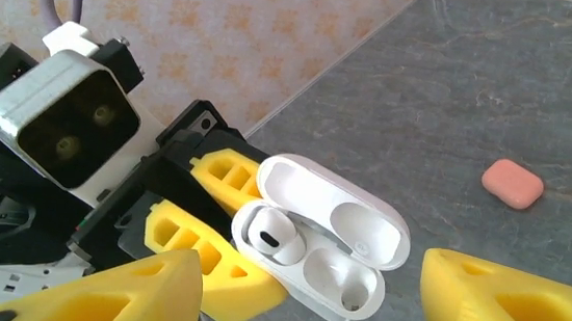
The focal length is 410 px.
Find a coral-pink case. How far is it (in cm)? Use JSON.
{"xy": [513, 183], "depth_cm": 44.6}
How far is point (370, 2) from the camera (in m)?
0.854
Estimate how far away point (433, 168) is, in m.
0.525
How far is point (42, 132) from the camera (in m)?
0.143
